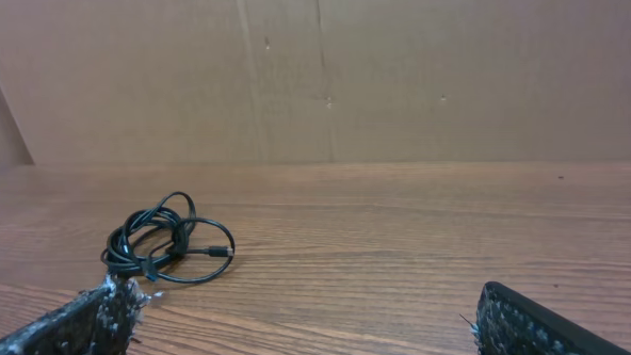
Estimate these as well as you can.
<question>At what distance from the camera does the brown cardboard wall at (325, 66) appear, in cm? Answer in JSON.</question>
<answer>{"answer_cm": 58.6}</answer>
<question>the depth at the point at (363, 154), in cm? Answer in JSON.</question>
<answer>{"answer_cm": 63.2}</answer>
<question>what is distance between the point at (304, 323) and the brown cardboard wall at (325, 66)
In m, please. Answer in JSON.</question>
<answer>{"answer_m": 0.418}</answer>
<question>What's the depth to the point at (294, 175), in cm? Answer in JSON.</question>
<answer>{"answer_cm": 62.9}</answer>
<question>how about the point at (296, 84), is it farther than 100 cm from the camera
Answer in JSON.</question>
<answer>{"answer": false}</answer>
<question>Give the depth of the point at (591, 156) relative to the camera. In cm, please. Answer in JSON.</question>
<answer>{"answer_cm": 53.0}</answer>
